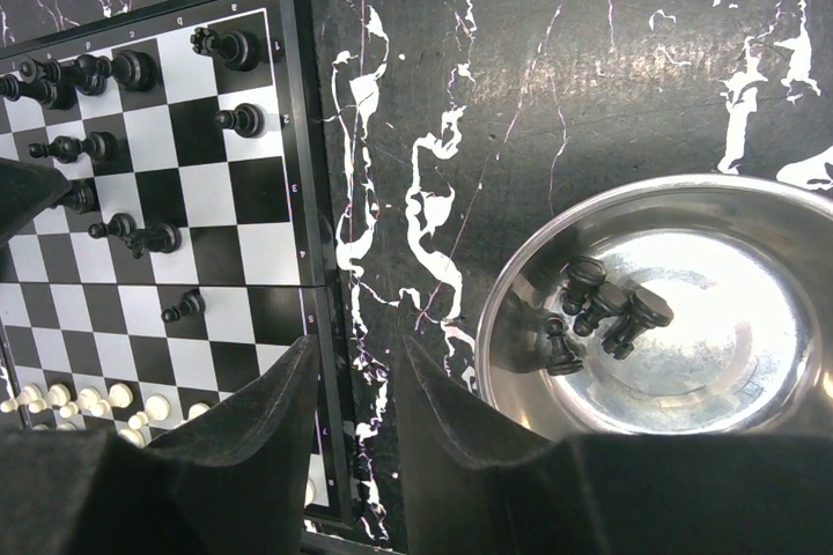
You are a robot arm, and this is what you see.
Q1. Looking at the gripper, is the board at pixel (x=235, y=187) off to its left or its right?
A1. My answer: left.

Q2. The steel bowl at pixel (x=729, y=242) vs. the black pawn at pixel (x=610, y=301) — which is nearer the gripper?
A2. Looks like the black pawn.

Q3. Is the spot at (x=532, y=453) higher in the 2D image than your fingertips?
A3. No.

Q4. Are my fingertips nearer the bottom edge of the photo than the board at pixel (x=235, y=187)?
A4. Yes.

